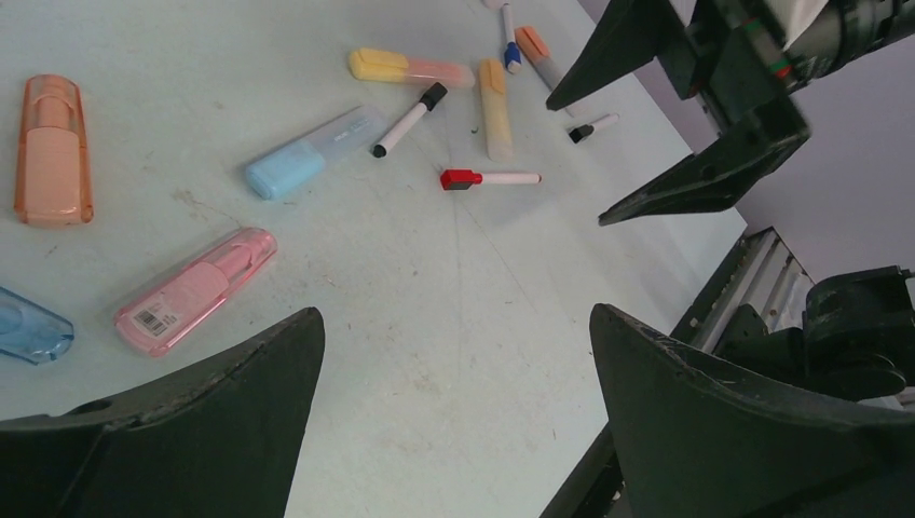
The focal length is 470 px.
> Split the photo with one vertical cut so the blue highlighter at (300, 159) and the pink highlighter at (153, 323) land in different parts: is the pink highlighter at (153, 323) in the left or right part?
Left.
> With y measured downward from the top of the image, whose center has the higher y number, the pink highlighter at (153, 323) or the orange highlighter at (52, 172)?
The pink highlighter.
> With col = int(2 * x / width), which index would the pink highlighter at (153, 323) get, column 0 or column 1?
Column 0.
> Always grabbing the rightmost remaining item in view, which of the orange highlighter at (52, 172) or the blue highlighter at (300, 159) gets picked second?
The orange highlighter.
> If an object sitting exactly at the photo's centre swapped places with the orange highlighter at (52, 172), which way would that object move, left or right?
Left.
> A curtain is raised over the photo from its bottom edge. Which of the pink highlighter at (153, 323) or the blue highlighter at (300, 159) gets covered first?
The pink highlighter.
